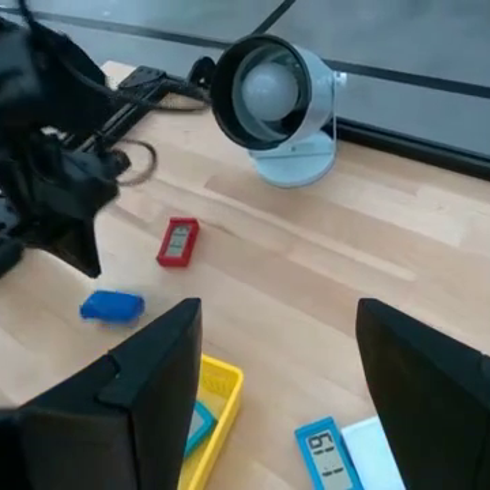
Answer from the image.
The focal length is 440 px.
the block breadth = 3.7 cm.
the block end-to-end length = 7.2 cm.
distance from camera to the white packet = 34.8 cm.
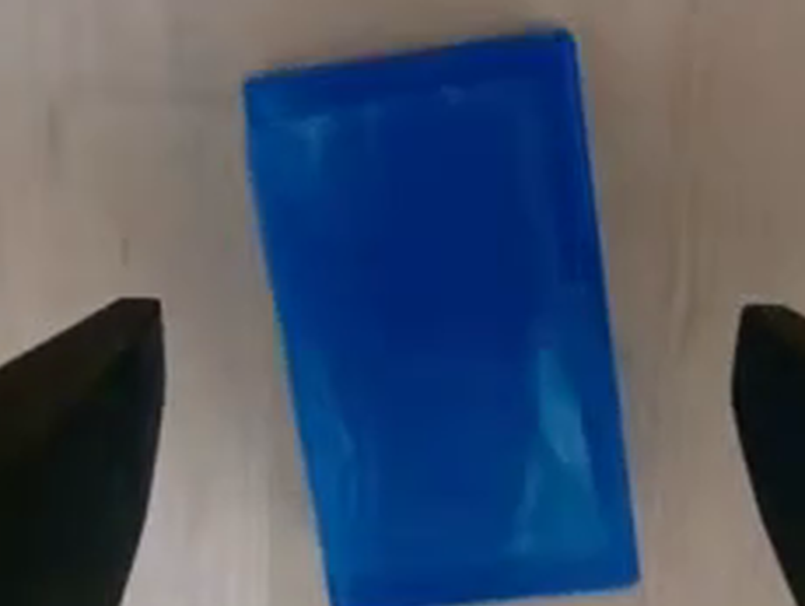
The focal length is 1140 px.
the blue block breadth = 3.5 cm.
the blue block end-to-end length = 6.0 cm.
distance from camera to the blue block = 12.0 cm.
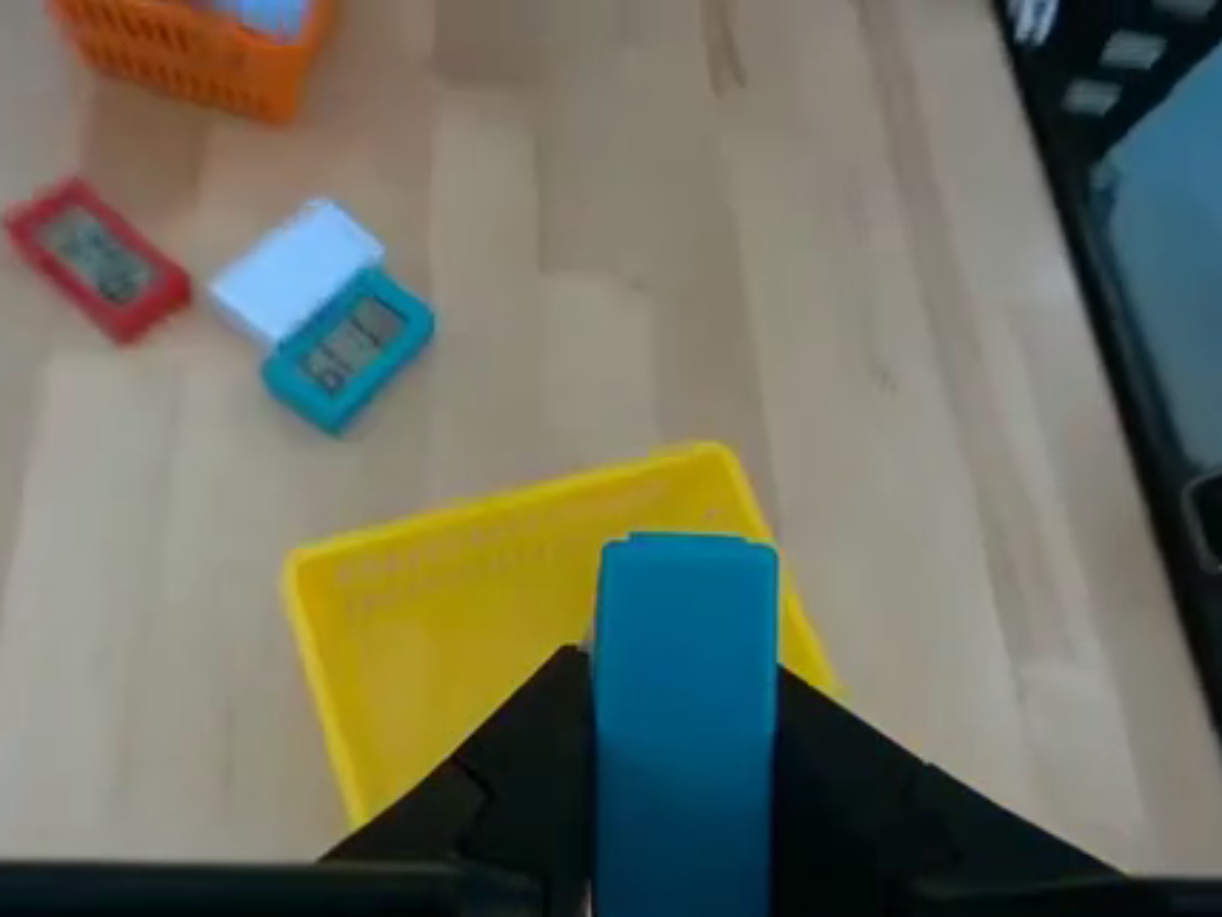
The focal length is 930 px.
the red digital timer breadth = 3.6 cm.
the red digital timer end-to-end length = 6.6 cm.
distance from camera to the red digital timer = 34.4 cm.
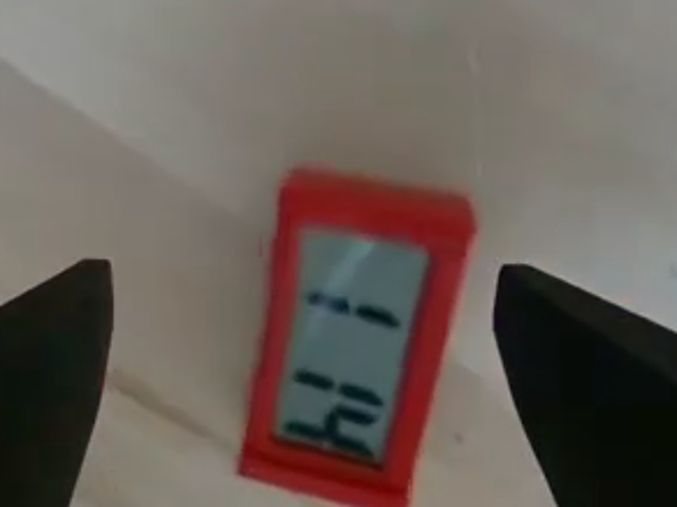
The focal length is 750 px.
the grey display breadth = 2.1 cm.
distance from camera to the grey display = 14.4 cm.
